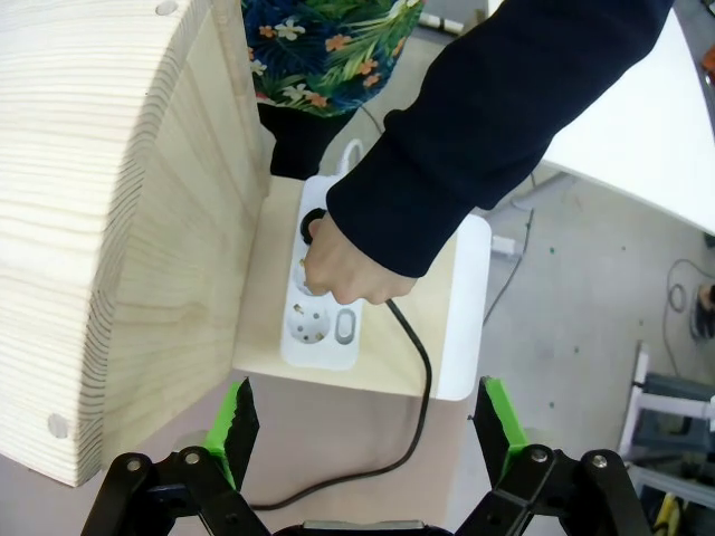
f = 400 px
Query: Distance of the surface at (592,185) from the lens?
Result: 153cm.
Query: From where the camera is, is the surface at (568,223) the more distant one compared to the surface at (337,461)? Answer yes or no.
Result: Yes.
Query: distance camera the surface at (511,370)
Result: 138cm.
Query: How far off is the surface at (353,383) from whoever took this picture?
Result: 39cm.
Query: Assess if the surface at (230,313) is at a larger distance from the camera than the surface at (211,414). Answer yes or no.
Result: No.
